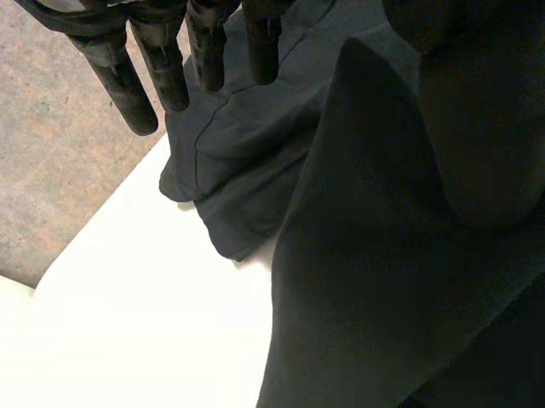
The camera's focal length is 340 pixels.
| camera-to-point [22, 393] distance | 35.5 centimetres |
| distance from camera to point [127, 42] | 54.8 centimetres |
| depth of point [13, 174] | 54.5 centimetres |
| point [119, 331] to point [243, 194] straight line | 17.4 centimetres |
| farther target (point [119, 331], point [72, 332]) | point [72, 332] |
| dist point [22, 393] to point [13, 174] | 35.5 centimetres |
